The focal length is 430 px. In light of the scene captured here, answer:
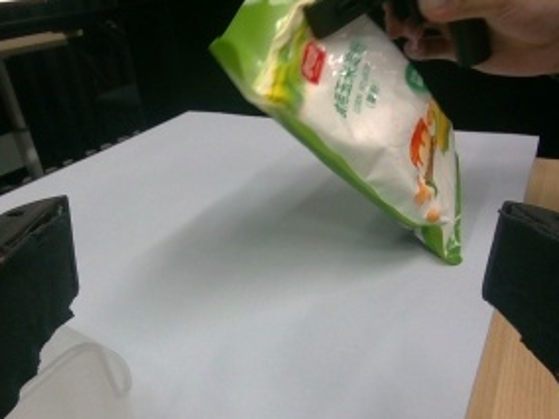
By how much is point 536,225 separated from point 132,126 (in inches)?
101.92

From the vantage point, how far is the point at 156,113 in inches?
61.31

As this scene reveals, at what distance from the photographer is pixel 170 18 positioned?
52.05 inches

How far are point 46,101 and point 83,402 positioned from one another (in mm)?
2180

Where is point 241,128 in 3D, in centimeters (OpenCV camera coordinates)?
(-5.8, -12.0, 63.3)

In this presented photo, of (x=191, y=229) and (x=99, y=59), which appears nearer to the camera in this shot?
(x=191, y=229)

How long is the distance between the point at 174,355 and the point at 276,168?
27.8 cm

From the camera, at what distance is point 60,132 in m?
2.081

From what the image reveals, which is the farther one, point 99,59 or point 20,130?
point 99,59

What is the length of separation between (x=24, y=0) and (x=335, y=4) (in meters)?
1.685

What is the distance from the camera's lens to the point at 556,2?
0.288 meters

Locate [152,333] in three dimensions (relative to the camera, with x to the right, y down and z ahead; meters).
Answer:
(-0.080, 0.078, 0.262)

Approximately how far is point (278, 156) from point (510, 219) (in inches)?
17.26

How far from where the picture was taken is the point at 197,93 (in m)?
1.393

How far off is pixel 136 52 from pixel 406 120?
54.97 inches

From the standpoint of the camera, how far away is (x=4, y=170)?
1699mm

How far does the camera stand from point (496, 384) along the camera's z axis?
22.7 cm

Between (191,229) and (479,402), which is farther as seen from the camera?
(191,229)

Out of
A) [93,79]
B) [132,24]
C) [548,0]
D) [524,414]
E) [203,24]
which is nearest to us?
[524,414]

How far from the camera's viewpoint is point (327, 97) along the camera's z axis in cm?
26.9

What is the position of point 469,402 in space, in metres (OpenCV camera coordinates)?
(0.090, 0.092, 0.214)

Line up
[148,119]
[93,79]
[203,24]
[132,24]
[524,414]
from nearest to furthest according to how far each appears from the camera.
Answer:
[524,414] → [203,24] → [132,24] → [148,119] → [93,79]

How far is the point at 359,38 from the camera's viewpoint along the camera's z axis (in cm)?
30.2
